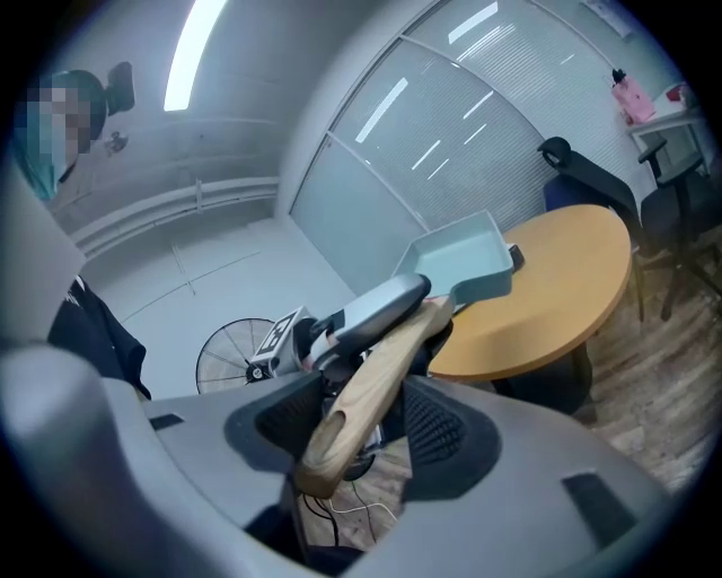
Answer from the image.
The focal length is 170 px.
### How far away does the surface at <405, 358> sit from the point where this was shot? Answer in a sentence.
The surface at <405, 358> sits about 9 centimetres away.

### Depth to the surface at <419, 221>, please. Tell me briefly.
Roughly 126 centimetres.

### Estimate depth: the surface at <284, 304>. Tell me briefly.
Roughly 161 centimetres from the viewpoint.

